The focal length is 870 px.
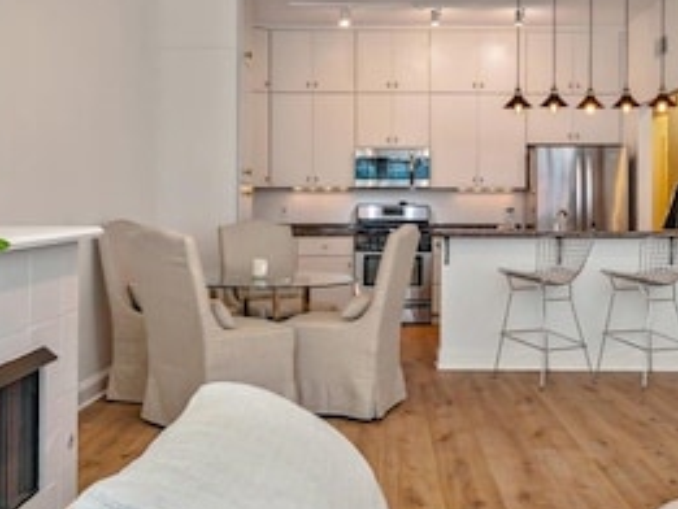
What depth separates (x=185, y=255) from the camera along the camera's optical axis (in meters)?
4.29

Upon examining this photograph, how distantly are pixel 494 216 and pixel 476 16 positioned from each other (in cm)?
202

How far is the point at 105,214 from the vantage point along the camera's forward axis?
17.2 feet

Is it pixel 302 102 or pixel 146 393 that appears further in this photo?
pixel 302 102

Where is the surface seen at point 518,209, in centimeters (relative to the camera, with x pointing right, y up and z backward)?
(183, 46, -871)

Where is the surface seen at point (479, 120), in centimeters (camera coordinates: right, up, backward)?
(140, 132, -847)

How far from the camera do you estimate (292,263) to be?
20.0ft

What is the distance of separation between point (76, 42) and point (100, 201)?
92 centimetres

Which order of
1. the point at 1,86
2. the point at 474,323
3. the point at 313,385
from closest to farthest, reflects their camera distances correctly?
the point at 1,86, the point at 313,385, the point at 474,323

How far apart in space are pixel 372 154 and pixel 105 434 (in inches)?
187

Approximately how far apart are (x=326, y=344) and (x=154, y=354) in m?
0.90

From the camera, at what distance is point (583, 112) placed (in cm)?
825

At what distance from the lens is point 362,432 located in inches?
174

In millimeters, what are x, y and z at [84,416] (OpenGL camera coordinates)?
(-1369, -879, -4785)

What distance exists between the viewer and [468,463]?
3.84 m

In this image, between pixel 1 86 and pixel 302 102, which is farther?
pixel 302 102

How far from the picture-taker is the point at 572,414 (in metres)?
4.77

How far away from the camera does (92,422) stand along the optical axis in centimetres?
467

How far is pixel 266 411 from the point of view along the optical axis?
5.32 ft

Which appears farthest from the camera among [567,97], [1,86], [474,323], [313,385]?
[567,97]

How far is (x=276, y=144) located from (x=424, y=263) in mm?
1871

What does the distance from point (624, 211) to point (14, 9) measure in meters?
5.87

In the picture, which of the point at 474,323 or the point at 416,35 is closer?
the point at 474,323
